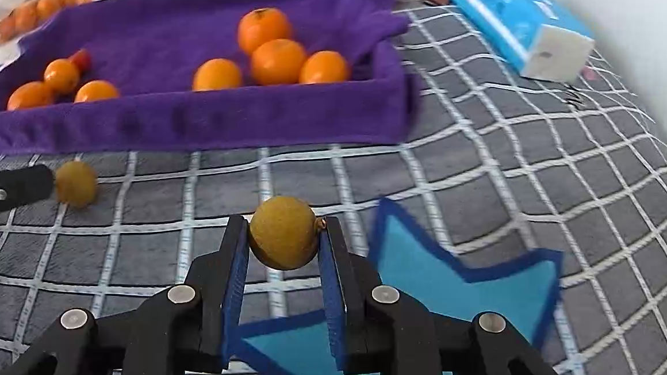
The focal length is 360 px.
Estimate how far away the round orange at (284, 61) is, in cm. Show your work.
Physical span ≈ 3.7 cm
Opposite edges: (250, 61), (305, 61)
Span in the image = 305 − 250 = 55 px
Depth = focal length × physical span / span in the image = 360 × 3.7 / 55 = 24.2 cm
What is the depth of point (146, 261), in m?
0.16
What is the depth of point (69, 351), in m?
0.05
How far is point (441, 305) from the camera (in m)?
0.13
